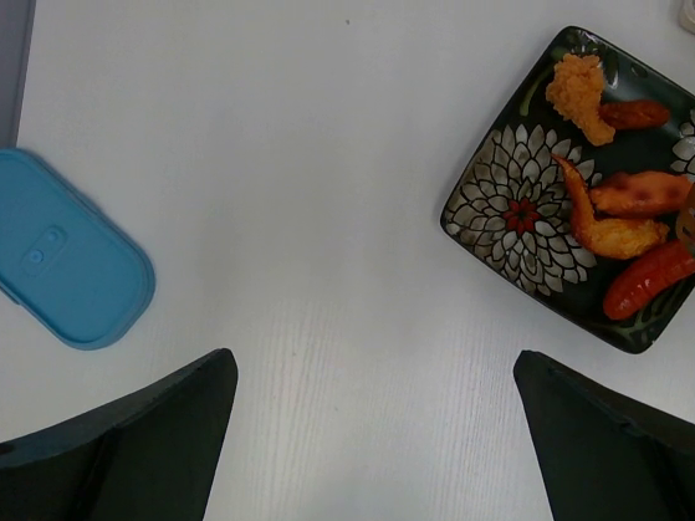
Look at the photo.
The axial distance from the jaws to the plate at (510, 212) is 22.0 cm.
The off-center distance of the plate from the gripper centerline is 9.8 cm to the right.
